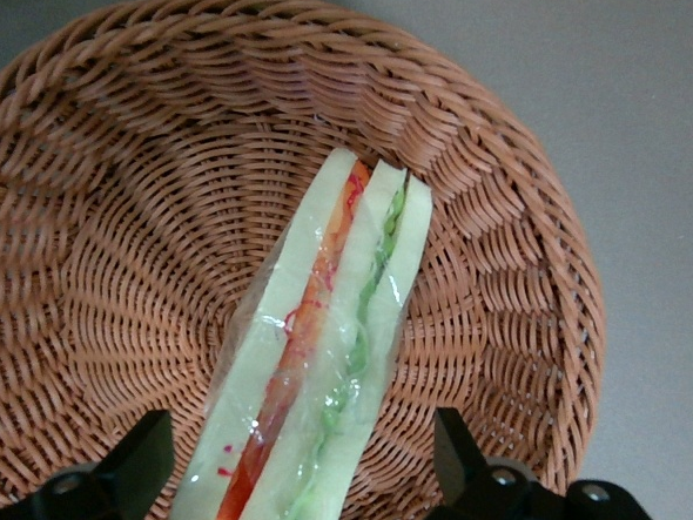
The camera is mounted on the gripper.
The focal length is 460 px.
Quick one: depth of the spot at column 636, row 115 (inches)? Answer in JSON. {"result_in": 8.3}
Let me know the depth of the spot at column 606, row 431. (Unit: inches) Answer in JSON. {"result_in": 9.4}
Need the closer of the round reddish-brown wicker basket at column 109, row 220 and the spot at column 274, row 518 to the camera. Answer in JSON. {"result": "spot at column 274, row 518"}
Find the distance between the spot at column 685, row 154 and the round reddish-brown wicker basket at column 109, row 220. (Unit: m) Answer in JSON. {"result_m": 0.279}
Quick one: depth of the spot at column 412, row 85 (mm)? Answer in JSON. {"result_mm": 165}
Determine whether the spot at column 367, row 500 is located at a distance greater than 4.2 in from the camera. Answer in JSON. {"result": true}
